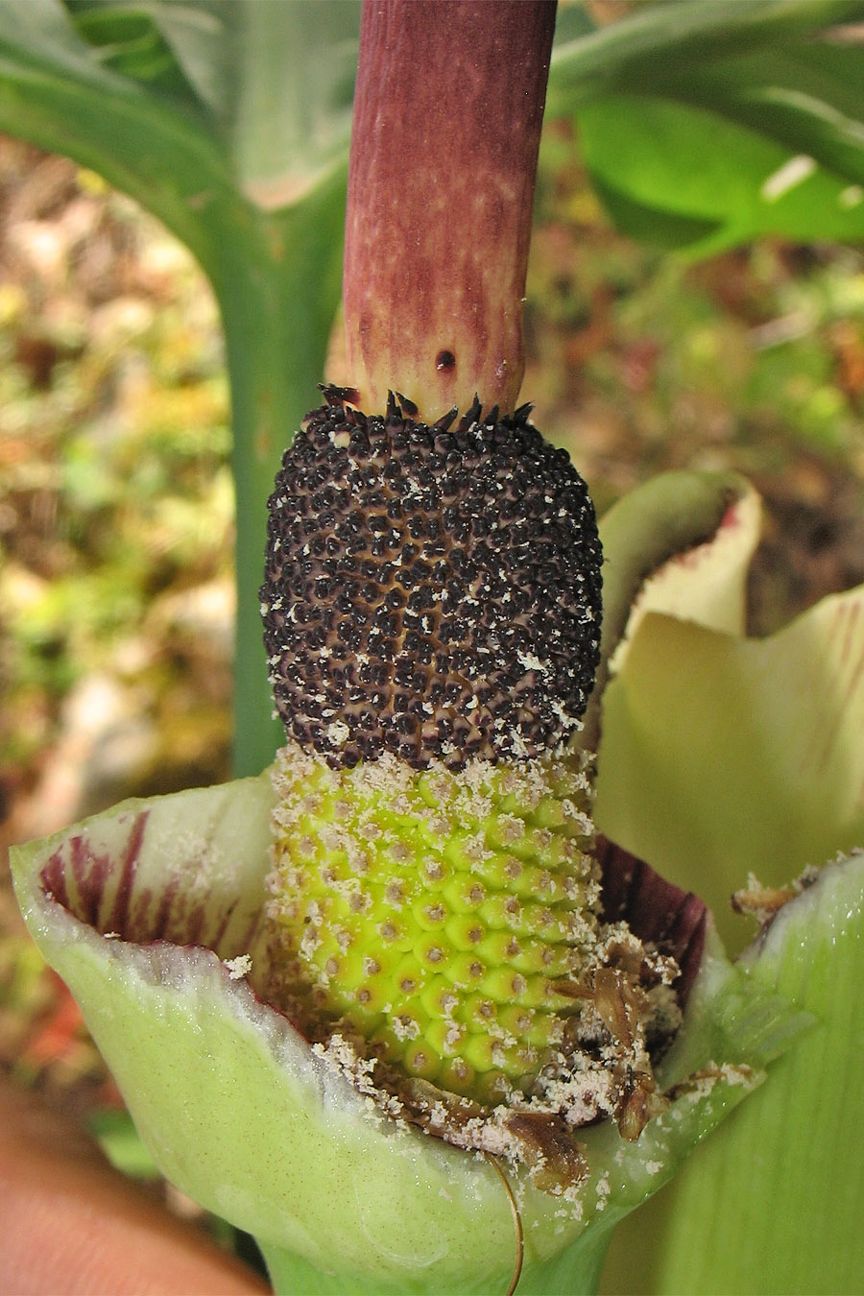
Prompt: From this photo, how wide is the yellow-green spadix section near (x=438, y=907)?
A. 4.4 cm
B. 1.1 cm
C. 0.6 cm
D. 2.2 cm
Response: D. 2.2 cm

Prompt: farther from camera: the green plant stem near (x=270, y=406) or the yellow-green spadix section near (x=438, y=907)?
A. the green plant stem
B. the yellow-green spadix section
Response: A. the green plant stem

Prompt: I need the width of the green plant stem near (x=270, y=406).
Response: 0.6 cm

